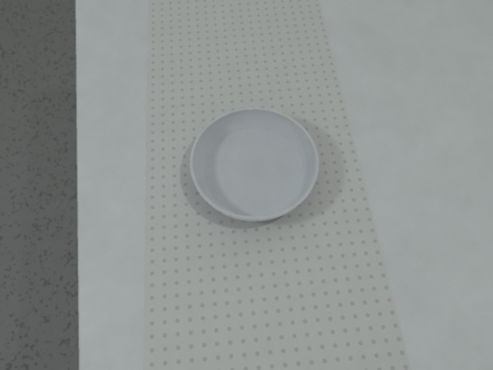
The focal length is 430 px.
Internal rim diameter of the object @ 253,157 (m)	0.121 m
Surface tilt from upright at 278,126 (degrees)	32°
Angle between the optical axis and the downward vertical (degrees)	27°
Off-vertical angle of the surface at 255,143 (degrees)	90°
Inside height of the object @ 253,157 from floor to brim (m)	0.021 m
